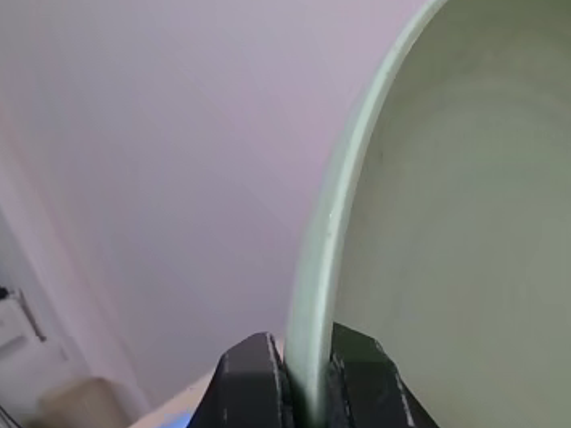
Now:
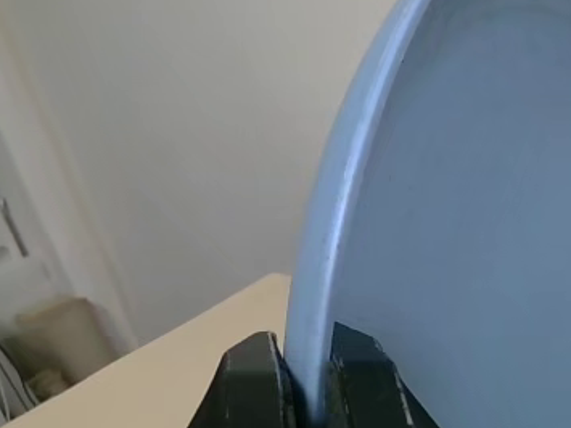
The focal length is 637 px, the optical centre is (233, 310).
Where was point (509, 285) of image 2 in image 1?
hidden
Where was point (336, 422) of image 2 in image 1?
on the gripper
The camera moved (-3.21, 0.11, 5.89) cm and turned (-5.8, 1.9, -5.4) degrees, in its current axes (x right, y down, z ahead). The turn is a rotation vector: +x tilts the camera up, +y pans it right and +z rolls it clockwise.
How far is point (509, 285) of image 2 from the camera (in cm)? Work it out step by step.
In image 1: hidden, so can't triangulate
Estimated depth ~ 13.5 cm
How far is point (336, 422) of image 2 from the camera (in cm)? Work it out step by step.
In image 1: it moves with the camera, so can't triangulate
Estimated depth ~ 7.3 cm
